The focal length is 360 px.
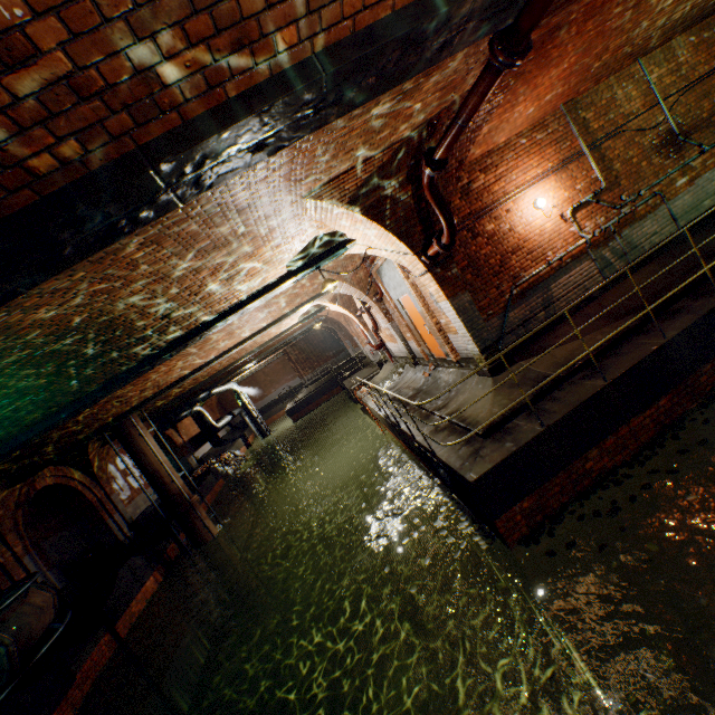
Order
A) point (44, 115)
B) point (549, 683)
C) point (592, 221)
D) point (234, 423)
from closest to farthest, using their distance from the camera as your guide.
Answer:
point (44, 115)
point (549, 683)
point (592, 221)
point (234, 423)

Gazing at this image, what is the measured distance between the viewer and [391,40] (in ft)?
7.84

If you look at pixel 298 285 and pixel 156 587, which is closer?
pixel 298 285

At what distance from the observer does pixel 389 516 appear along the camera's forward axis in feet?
51.5

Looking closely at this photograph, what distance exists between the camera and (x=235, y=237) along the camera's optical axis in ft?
16.5

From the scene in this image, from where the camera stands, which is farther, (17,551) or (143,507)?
(143,507)

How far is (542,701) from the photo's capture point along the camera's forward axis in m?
6.50

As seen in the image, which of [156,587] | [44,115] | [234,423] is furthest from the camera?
[234,423]

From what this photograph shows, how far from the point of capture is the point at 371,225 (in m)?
6.50

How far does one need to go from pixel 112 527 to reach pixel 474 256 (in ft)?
59.0

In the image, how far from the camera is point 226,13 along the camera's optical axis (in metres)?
1.85

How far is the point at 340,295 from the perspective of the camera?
16.5m

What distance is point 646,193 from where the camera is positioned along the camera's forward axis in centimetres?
818

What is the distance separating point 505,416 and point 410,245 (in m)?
3.63

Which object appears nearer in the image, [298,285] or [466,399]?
[466,399]

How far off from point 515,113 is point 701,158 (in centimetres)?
517

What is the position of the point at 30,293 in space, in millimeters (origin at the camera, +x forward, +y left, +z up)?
(3115, 2848, 560)

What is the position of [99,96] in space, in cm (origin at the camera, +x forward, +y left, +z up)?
(184, 132, 134)

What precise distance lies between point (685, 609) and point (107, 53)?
9464 millimetres

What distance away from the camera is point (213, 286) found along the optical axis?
6.06 metres

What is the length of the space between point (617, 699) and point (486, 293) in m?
7.14

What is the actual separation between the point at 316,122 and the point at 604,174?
824 centimetres

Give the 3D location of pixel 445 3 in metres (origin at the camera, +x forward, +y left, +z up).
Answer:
(2.42, -0.59, 2.40)
